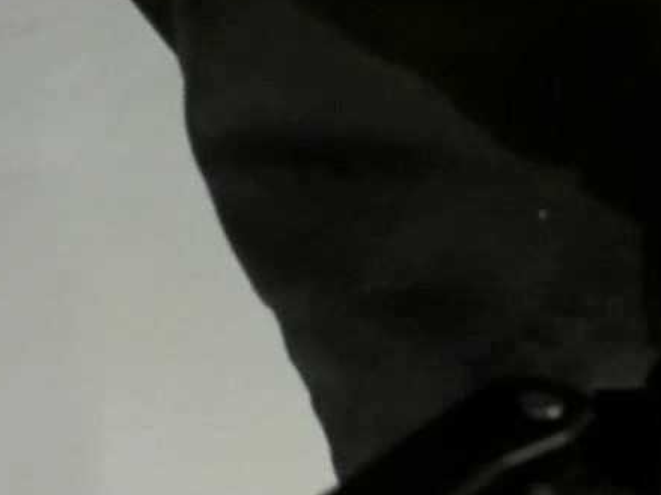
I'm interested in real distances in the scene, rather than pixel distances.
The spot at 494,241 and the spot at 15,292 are 61.2 centimetres apart.
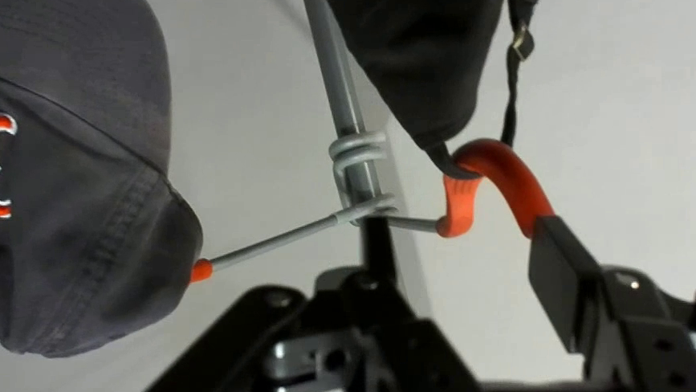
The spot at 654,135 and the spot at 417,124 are 44.7 centimetres apart.
